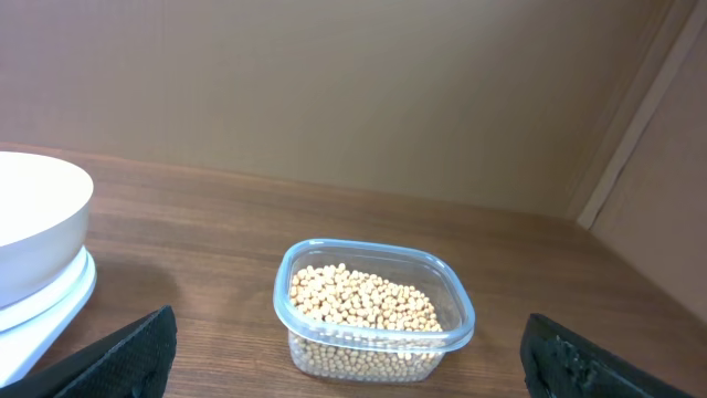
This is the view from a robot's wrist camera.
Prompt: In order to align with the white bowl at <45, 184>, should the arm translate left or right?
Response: left

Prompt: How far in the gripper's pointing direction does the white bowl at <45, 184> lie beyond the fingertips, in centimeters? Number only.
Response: 22.5

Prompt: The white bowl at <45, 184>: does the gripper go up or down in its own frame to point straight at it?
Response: down

